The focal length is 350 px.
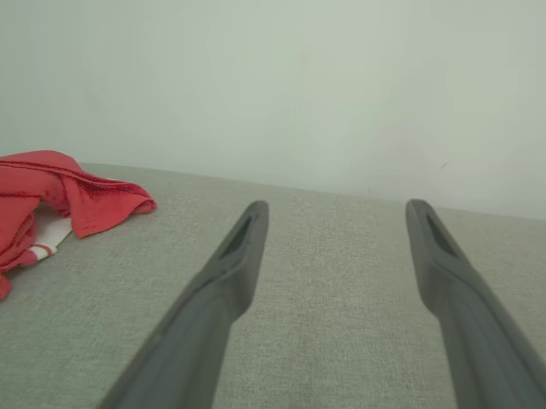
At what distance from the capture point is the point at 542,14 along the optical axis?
44.3cm

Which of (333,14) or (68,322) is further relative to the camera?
(333,14)

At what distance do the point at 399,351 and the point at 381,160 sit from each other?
412mm

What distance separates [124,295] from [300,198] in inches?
8.39

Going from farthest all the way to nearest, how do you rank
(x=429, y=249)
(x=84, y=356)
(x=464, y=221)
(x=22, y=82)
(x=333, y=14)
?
(x=22, y=82)
(x=333, y=14)
(x=464, y=221)
(x=84, y=356)
(x=429, y=249)

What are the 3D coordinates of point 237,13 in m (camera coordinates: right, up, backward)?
(-0.050, 0.275, -0.502)

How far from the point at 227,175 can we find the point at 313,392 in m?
0.46

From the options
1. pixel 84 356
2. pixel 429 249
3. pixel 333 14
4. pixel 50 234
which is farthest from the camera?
pixel 333 14

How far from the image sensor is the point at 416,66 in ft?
1.64

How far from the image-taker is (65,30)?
0.54 metres

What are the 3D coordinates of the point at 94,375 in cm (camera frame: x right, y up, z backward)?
(-9.8, -9.6, -20.8)

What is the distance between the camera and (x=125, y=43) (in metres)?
0.54

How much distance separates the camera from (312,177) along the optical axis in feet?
2.00

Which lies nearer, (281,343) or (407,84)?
(281,343)

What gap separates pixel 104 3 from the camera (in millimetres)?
519

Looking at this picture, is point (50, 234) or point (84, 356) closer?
point (84, 356)

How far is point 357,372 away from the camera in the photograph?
21.0 centimetres

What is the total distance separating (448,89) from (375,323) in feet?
1.43

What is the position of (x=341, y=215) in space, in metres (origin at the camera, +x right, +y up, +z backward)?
(0.076, -0.012, -0.374)

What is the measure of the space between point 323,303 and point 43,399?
0.17 metres

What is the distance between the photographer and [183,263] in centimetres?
28.9

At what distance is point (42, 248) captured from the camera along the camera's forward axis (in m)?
0.29

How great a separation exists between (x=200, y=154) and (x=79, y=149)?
202 millimetres
